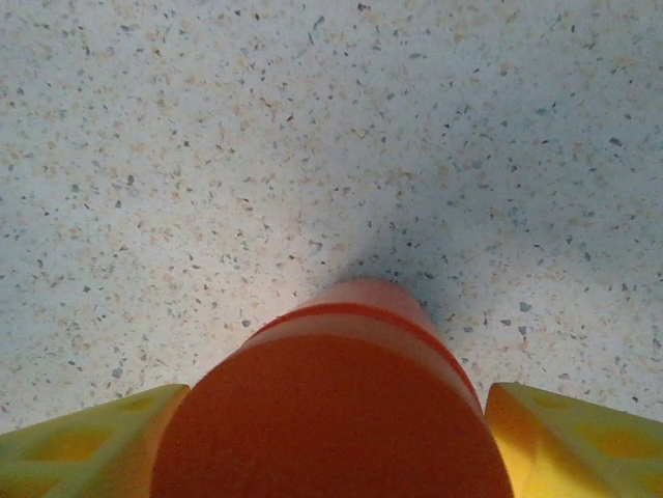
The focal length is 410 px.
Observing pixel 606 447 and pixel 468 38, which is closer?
pixel 606 447

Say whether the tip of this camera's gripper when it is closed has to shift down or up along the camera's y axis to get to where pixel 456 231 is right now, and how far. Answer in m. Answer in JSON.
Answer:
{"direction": "up", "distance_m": 0.043}

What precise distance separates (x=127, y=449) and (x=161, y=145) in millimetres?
140

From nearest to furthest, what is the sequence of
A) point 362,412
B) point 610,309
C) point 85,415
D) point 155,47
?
1. point 362,412
2. point 85,415
3. point 610,309
4. point 155,47

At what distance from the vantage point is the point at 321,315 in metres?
0.067

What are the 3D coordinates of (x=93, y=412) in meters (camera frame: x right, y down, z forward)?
(-0.045, 0.030, 0.075)

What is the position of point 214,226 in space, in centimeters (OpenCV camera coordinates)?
(-4.9, -1.1, 17.0)

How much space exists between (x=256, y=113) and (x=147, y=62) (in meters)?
0.055

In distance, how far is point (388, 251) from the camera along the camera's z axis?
160 mm

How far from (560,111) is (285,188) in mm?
110

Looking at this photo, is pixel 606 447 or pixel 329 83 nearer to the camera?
pixel 606 447

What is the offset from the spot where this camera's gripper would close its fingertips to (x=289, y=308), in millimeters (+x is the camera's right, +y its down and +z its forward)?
(-19, -12, 72)

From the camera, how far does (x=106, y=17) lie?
177 mm

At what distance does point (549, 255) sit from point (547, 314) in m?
0.022

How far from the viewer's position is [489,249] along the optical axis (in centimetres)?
15.6

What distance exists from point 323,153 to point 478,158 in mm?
60

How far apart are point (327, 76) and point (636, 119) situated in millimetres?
118

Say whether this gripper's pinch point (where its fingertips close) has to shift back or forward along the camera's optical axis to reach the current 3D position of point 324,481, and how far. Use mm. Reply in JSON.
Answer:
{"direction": "back", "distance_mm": 41}

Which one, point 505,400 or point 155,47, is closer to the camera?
point 505,400

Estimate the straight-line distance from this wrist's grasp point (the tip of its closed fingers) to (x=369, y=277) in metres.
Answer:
0.069

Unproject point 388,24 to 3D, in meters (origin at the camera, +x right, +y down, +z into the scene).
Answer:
(0.022, -0.091, 0.161)

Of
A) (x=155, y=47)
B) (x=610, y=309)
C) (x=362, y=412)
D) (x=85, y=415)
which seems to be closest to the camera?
(x=362, y=412)

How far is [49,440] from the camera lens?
0.068 meters

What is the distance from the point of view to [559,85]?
0.500 ft

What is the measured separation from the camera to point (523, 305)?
6.05 inches

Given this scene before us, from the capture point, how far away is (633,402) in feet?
0.487

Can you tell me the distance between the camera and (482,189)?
156 millimetres
